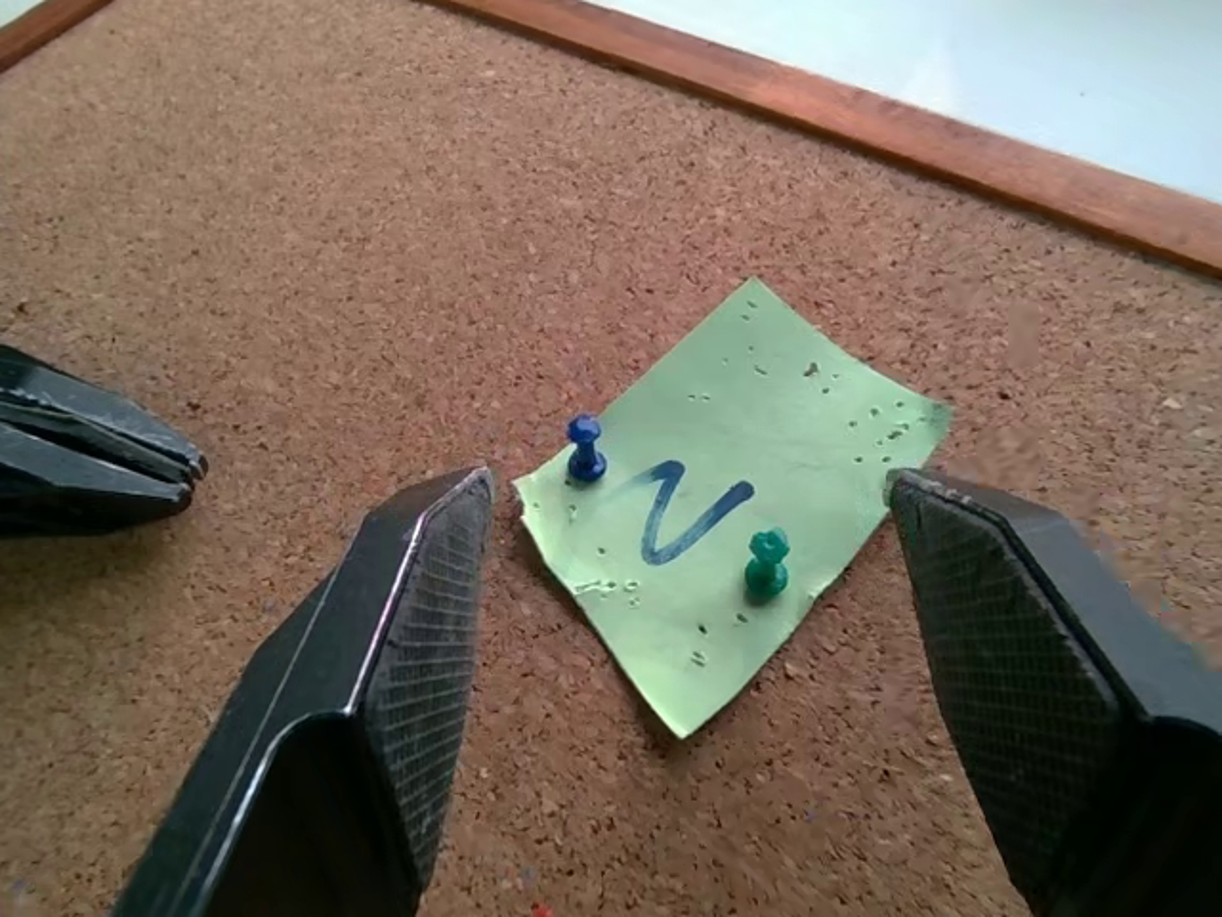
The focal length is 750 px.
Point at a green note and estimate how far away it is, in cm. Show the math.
Position in the image: (764, 459)
Opposite edges: (641, 376), (826, 590)
Size in pixels = √((826 − 641)² + (590 − 376)²) = 283 px
Real size ≈ 5.5 cm
Distance = focal length × real size / size in pixels = 750 × 5.5 / 283 = 14.6 cm
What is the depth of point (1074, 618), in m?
0.065
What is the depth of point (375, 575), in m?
0.071
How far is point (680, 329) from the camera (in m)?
0.157
